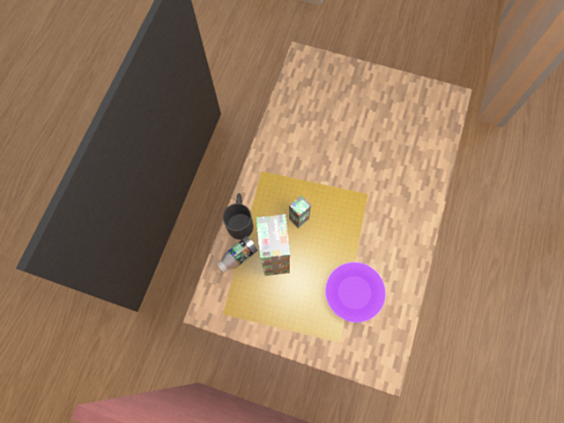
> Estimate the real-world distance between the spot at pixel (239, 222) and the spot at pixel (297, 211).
~18 cm
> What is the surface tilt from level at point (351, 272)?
~25°
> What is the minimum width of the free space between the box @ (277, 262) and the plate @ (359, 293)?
~9 cm
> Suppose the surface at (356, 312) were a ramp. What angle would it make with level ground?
~25°
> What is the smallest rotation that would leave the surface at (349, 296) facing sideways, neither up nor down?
~90°
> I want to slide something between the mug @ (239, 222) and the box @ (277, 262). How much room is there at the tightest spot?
~3 cm
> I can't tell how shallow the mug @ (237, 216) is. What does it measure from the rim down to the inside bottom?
~8 cm
